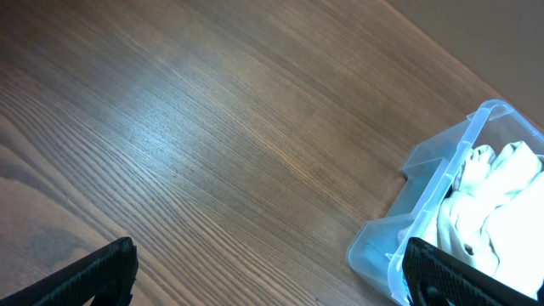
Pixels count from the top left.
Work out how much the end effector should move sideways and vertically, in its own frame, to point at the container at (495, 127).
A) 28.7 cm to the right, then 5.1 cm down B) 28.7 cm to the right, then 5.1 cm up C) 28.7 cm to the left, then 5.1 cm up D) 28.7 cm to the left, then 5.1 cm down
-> A
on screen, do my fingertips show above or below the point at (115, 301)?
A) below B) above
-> B
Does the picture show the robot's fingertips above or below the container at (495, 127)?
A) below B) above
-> A
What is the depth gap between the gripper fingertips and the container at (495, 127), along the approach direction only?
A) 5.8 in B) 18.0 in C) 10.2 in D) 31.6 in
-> C
